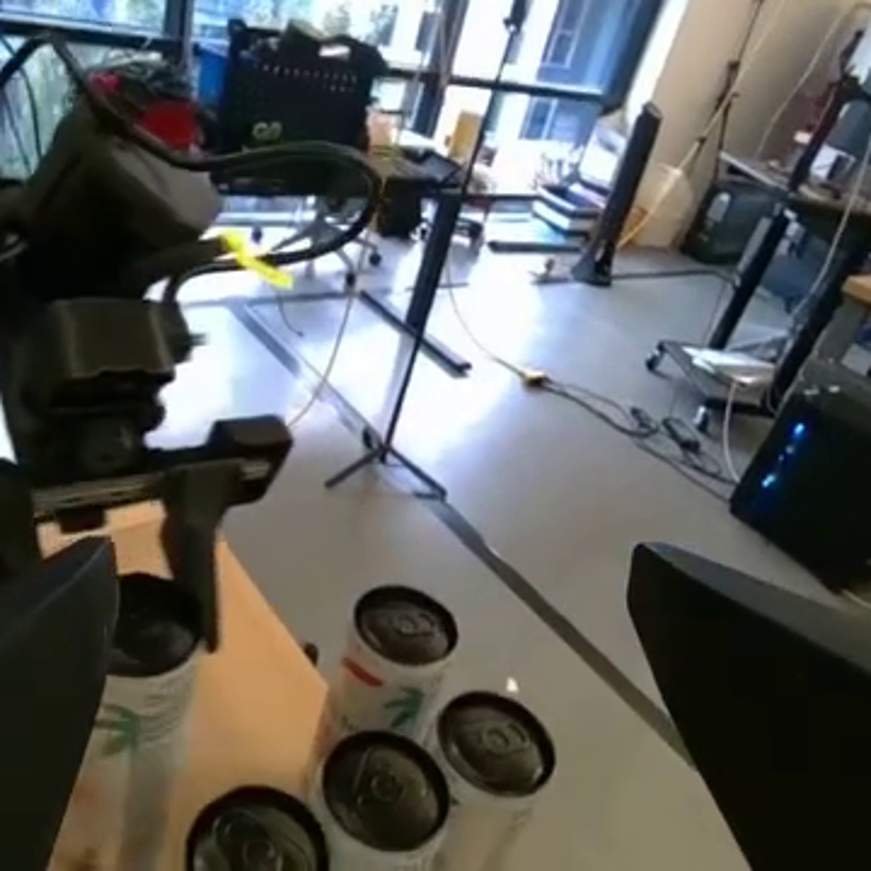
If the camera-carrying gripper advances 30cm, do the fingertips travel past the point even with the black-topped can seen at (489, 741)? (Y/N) Y
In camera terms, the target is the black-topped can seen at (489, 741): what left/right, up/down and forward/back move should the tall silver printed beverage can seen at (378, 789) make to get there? 5.2cm to the right; 0.8cm up; 3.0cm forward
